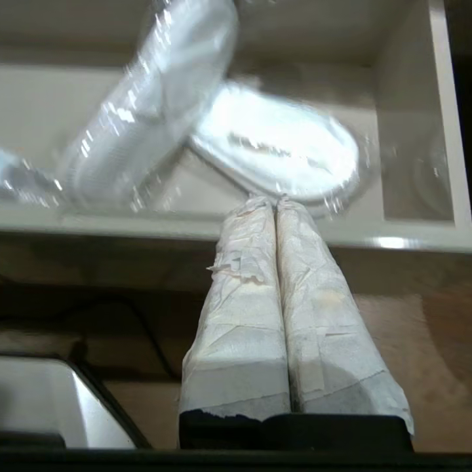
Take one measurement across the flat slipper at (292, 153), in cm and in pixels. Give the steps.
Physical span ≈ 19.4 cm
Opposite edges: (201, 120), (359, 178)
Span in pixels = √((359 − 201)² + (178 − 120)²) = 168 px
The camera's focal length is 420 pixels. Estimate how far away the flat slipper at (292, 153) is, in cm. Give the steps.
Distance = focal length × physical span / span in pixels = 420 × 19.4 / 168 = 48.5 cm
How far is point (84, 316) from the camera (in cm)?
84.6
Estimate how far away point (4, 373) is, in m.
0.573
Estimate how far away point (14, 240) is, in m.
0.295
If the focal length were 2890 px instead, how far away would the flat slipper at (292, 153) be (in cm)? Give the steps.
Distance = focal length × physical span / span in pixels = 2890 × 19.4 / 168 = 333.7 cm
